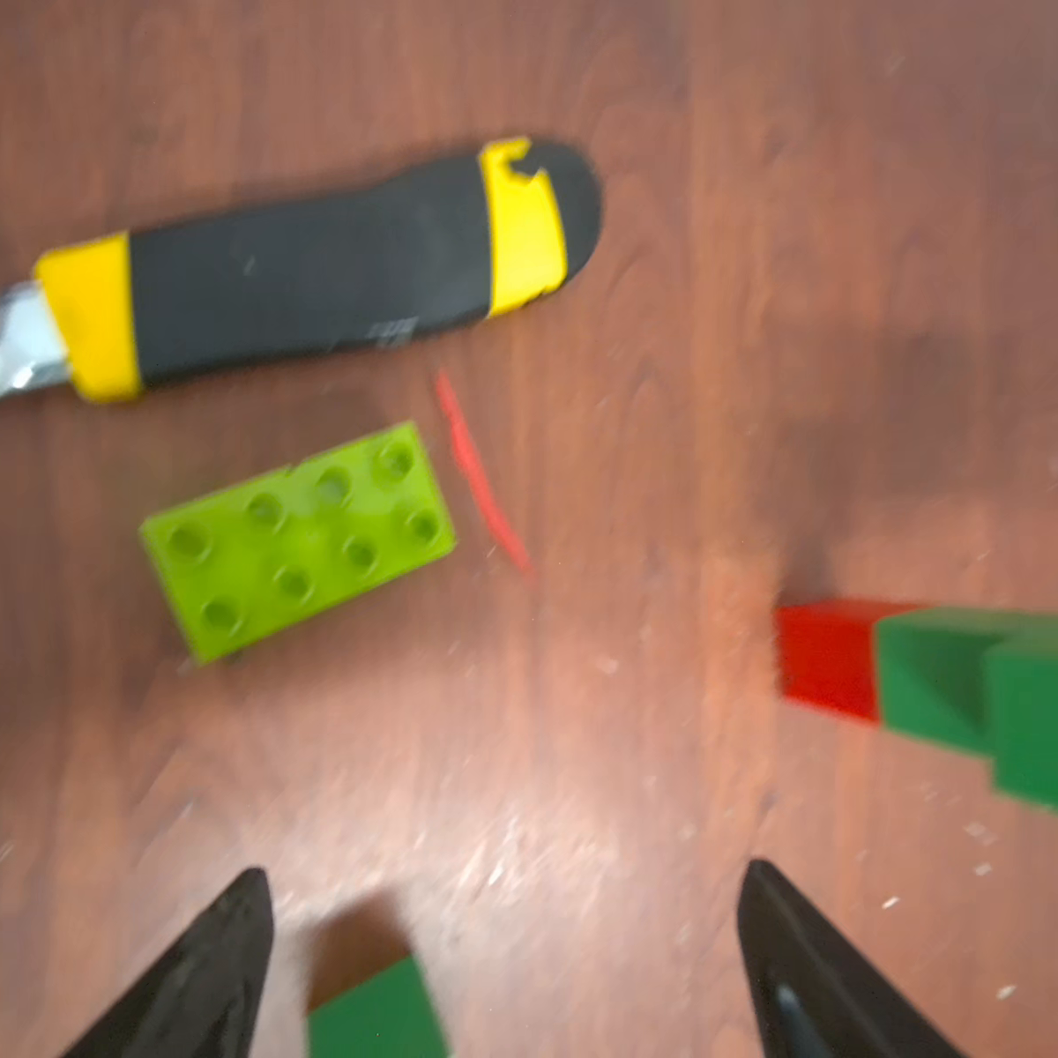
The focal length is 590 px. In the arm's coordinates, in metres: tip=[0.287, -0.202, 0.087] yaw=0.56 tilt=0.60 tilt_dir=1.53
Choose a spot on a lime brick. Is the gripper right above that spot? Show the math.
Lime brick: pixel (274, 548)
Where the gripper would land: (415, 741)
Gap right in the image ≈ -0.036 m
Gap up in the image ≈ 0.051 m
Image right, in the arm's axes = (cos(yaw), sin(yaw)) = (cos(0.56), sin(0.56)) = (0.847, 0.531)
Image up, in the arm's axes = (-sin(yaw), cos(yaw)) = (-0.531, 0.847)
Move = gap right * image right + gap up * image up = -0.036 * (0.847, 0.531) + 0.051 * (-0.531, 0.847) = (-0.058, 0.024) m
Goal = tip + move = (0.287, -0.202) + (-0.058, 0.024) = (0.229, -0.178) m
Length of the move = sqrt((-0.058)^2 + 0.024^2) = 0.063 m
Lined up (within 0.02 m)? 0.063 >= 0.02, so no
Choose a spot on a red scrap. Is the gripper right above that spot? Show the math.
Red scrap: pixel (468, 460)
Where the gripper would land: (415, 741)
Gap right in the image ≈ 0.015 m
Gap up in the image ≈ 0.074 m
Image right, in the arm's axes = (cos(yaw), sin(yaw)) = (cos(0.56), sin(0.56)) = (0.847, 0.531)
Image up, in the arm's axes = (-sin(yaw), cos(yaw)) = (-0.531, 0.847)
Move = gap right * image right + gap up * image up = 0.015 * (0.847, 0.531) + 0.074 * (-0.531, 0.847) = (-0.027, 0.071) m
Goal = tip + move = (0.287, -0.202) + (-0.027, 0.071) = (0.260, -0.131) m
Length of the move = sqrt((-0.027)^2 + 0.071^2) = 0.076 m
Lined up (within 0.02 m)? 0.076 >= 0.02, so no
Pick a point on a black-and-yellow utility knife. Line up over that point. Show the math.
Black-and-yellow utility knife: pixel (415, 255)
Where the gripper would land: (415, 741)
Gap right in the image ≈ -0.005 m
Gap up in the image ≈ 0.120 m
Image right, in the arm's axes = (cos(yaw), sin(yaw)) = (cos(0.56), sin(0.56)) = (0.847, 0.531)
Image up, in the arm's axes = (-sin(yaw), cos(yaw)) = (-0.531, 0.847)
Move = gap right * image right + gap up * image up = -0.005 * (0.847, 0.531) + 0.120 * (-0.531, 0.847) = (-0.068, 0.099) m
Goal = tip + move = (0.287, -0.202) + (-0.068, 0.099) = (0.219, -0.103) m
Length of the move = sqrt((-0.068)^2 + 0.099^2) = 0.120 m
Already lined up (within 0.02 m)? 0.120 >= 0.02, so no
